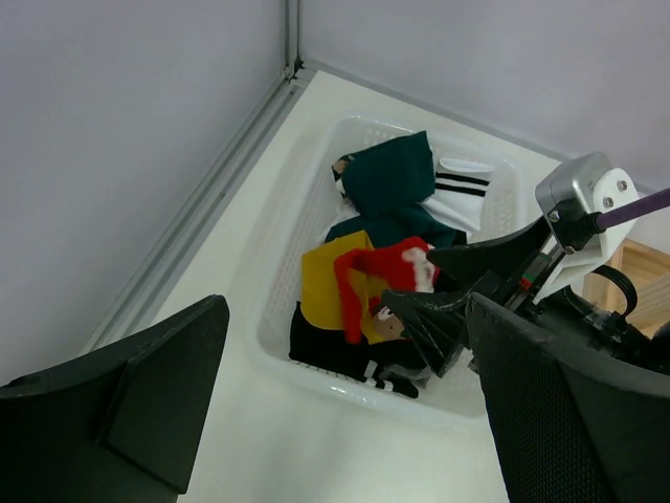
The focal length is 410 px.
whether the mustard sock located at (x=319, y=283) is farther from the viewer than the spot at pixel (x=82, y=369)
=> yes
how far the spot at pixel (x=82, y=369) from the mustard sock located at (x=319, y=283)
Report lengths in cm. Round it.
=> 40 centimeters
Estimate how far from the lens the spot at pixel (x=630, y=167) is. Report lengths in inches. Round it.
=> 26 inches
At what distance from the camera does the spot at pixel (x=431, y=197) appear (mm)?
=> 562 millimeters
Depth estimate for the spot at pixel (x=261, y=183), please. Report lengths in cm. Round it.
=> 59 centimeters
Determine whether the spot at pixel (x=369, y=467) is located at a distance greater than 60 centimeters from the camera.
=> no
